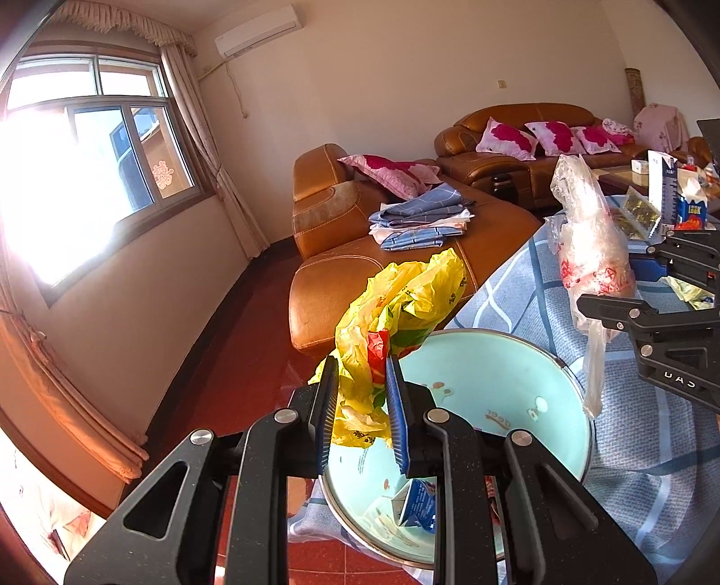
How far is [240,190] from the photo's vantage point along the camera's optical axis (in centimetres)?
241.4

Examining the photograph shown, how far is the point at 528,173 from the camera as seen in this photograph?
1.52 meters

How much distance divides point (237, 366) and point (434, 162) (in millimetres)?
2095

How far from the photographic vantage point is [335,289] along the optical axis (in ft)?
3.00

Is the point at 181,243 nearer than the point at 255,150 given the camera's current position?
Yes

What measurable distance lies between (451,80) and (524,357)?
9.205 ft

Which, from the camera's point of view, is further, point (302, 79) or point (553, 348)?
point (302, 79)

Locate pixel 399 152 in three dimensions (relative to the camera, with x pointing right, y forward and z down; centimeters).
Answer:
(36.4, 234.1, -133.3)

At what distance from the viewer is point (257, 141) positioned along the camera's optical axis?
2.21 meters

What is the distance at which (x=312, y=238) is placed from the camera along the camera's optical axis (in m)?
1.19

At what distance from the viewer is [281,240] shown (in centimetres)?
269.4

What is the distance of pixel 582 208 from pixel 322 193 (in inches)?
48.93

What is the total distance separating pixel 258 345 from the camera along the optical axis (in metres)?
1.50

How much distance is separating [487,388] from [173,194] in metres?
2.25

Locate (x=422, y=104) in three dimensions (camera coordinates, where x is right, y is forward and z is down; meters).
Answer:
(0.571, 2.096, -1.773)

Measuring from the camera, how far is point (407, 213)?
978mm

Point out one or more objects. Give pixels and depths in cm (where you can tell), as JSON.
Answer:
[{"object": "yellow bag", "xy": [396, 310], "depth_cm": 12.5}, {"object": "small blue carton", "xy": [420, 500], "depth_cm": 24.8}, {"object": "floor", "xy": [243, 360], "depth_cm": 142.4}, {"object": "round pale-blue basin", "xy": [495, 383], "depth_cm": 26.8}, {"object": "wall air conditioner", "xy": [256, 32]}]

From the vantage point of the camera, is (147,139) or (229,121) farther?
(229,121)
